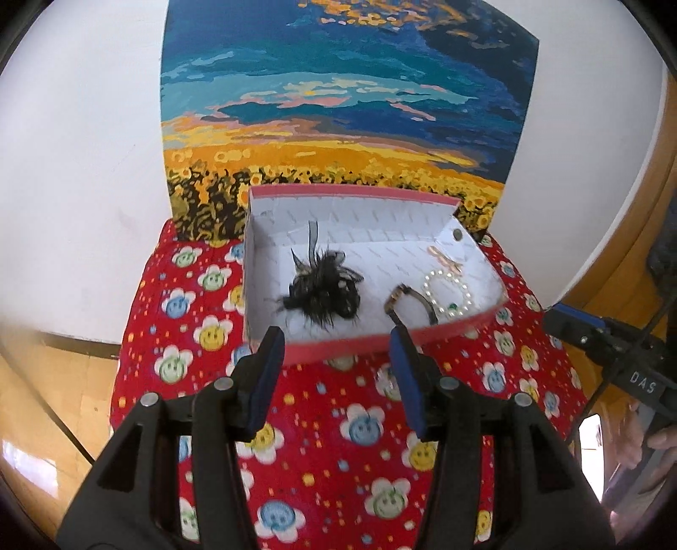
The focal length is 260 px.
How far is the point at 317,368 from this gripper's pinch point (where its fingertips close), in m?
0.110

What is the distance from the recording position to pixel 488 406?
66 millimetres

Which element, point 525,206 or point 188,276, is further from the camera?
point 525,206

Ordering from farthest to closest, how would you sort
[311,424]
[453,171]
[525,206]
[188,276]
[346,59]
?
[525,206] > [453,171] > [188,276] > [346,59] > [311,424]

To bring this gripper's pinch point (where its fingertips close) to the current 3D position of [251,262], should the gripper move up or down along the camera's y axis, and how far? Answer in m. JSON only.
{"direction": "up", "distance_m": 0.043}

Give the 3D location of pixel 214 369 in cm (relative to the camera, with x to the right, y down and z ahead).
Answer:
(-10.8, 9.0, 20.4)

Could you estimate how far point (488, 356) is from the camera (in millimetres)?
252

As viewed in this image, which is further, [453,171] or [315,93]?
[453,171]

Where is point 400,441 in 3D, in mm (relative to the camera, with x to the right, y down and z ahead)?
(57, 148, 184)

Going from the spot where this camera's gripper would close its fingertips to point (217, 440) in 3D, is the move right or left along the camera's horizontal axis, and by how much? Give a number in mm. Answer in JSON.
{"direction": "left", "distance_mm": 30}

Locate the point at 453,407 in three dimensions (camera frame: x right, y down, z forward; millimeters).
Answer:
(35, 41, 63)

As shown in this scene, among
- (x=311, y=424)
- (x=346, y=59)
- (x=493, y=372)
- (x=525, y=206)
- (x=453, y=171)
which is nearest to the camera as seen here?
(x=311, y=424)

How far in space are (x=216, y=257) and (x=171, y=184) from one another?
11.1 cm

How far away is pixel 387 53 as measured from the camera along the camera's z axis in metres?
0.208

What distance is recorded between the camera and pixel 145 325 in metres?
0.217

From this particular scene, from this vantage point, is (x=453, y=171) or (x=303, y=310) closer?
(x=303, y=310)

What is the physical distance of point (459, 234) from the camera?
13.31 inches

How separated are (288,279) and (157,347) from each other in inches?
6.41

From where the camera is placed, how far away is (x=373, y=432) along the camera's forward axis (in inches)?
7.40

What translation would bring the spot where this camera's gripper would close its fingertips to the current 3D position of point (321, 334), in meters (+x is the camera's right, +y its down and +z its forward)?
(-0.012, 0.028, 0.116)

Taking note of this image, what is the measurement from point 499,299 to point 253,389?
0.926 ft

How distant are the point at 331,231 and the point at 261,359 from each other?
0.259 m

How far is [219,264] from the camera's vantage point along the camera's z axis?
29.3cm

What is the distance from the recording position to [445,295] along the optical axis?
30.5cm

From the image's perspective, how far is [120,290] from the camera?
0.416 metres

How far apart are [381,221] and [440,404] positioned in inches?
11.42

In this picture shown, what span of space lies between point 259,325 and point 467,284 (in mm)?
264
